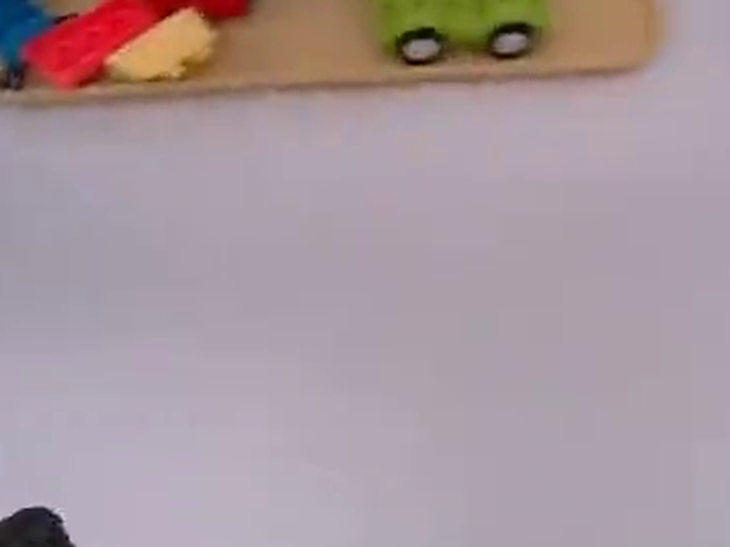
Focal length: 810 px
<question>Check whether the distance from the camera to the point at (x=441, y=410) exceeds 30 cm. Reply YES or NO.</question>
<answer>YES</answer>
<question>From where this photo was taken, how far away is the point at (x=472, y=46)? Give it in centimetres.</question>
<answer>Approximately 43.0 cm</answer>
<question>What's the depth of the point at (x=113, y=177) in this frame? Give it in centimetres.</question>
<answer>Approximately 41.5 cm</answer>
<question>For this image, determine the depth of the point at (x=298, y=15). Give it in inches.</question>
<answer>Approximately 17.7 in</answer>
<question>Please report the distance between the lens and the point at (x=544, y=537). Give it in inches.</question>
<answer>Approximately 13.5 in</answer>
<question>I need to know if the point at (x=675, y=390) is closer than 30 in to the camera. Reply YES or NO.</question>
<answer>YES</answer>
